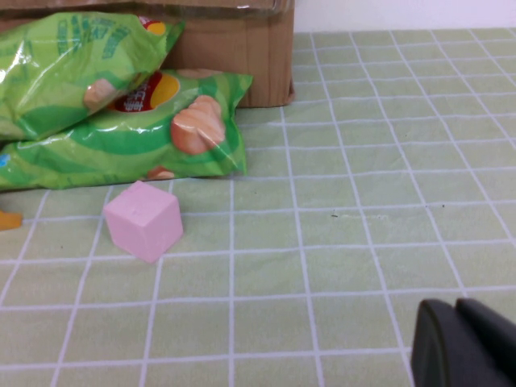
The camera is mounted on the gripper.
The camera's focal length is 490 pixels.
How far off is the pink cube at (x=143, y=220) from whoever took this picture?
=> 12.1 inches
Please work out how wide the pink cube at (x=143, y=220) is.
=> 2.1 inches
